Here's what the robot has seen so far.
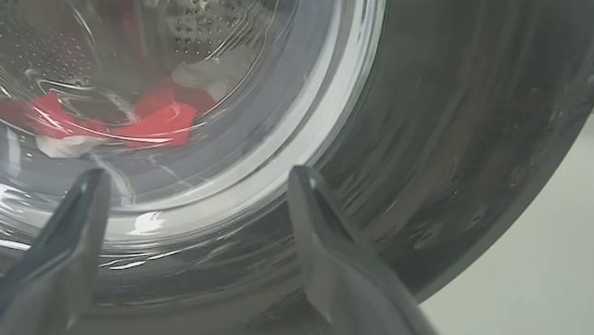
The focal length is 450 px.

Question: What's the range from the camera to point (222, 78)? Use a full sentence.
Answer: The estimated depth of point (222, 78) from the camera is 346 millimeters.

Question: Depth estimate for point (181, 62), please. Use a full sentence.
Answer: Point (181, 62) is at a depth of 338 millimeters.

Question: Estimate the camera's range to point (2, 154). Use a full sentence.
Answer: Point (2, 154) is at a depth of 312 millimeters.

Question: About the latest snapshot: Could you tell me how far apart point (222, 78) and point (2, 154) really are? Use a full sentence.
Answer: From point (222, 78) to point (2, 154) it is 181 millimeters.

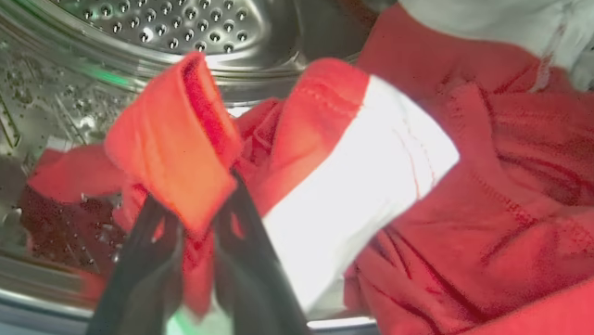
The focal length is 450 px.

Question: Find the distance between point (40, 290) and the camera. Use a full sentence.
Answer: The depth of point (40, 290) is 171 millimeters.

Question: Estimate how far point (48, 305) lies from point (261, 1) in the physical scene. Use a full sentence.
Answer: The distance separating point (261, 1) and point (48, 305) is roughly 308 millimeters.

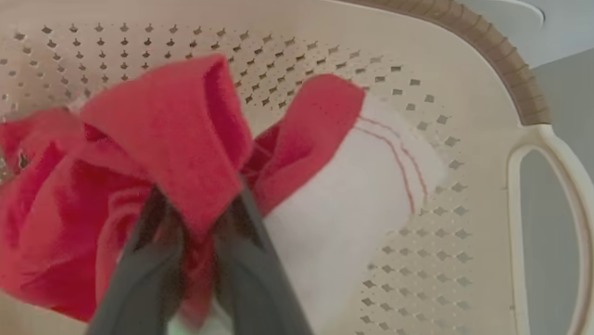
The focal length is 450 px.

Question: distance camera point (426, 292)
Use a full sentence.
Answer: Relative to the camera, point (426, 292) sits at a depth of 230 millimeters.

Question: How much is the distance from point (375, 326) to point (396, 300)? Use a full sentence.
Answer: The distance from point (375, 326) to point (396, 300) is 17 millimeters.

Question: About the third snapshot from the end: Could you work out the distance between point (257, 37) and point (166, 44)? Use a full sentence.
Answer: The distance from point (257, 37) to point (166, 44) is 70 millimeters.

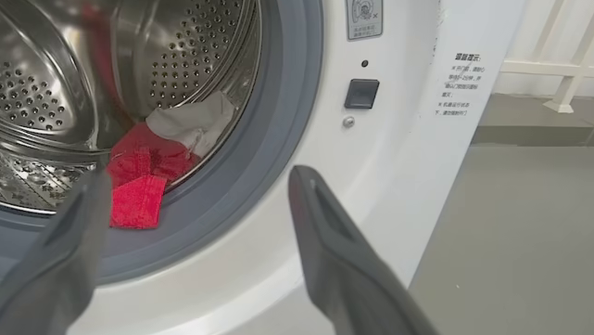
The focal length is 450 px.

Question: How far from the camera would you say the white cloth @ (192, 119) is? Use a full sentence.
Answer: Measured from the camera, the white cloth @ (192, 119) is 610 millimeters away.

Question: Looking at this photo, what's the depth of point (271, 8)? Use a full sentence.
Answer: The camera is separated from point (271, 8) by 289 millimeters.

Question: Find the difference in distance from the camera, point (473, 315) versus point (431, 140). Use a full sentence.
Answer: With point (431, 140) set to zero depth, point (473, 315) sits at 530 millimeters.

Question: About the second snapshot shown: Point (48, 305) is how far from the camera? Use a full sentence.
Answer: Relative to the camera, point (48, 305) sits at a depth of 170 millimeters.

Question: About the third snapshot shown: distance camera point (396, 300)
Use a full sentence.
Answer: From the lens, point (396, 300) is about 238 millimeters away.

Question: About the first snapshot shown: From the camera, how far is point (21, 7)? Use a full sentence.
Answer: The distance from the camera to point (21, 7) is 286 millimeters.

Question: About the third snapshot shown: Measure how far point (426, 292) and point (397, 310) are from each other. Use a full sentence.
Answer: Point (426, 292) and point (397, 310) are 17 millimeters apart.

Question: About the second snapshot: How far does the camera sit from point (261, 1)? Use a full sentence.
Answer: The range from the camera to point (261, 1) is 391 millimeters.

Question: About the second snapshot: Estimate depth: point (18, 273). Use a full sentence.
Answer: The camera sees point (18, 273) at a depth of 170 millimeters.

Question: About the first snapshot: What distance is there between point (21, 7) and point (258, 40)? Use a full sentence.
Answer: The real-world distance between point (21, 7) and point (258, 40) is approximately 175 millimeters.

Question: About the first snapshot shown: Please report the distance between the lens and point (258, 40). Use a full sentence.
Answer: The estimated depth of point (258, 40) from the camera is 330 millimeters.

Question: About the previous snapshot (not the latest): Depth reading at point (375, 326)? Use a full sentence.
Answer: Measured from the camera, point (375, 326) is 241 millimeters away.

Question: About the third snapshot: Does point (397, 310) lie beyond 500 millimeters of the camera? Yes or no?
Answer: no

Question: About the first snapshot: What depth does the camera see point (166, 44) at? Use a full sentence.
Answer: Along the camera's viewing axis, point (166, 44) is 329 millimeters out.

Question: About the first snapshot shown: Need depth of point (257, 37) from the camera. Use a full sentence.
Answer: The z-distance from the camera to point (257, 37) is 328 millimeters.

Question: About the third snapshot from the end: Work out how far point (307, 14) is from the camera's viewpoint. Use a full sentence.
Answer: The image puts point (307, 14) at a depth of 400 millimeters.

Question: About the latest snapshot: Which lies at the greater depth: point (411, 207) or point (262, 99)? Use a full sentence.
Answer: Of point (411, 207) and point (262, 99), the more distant from the viewpoint is point (411, 207).

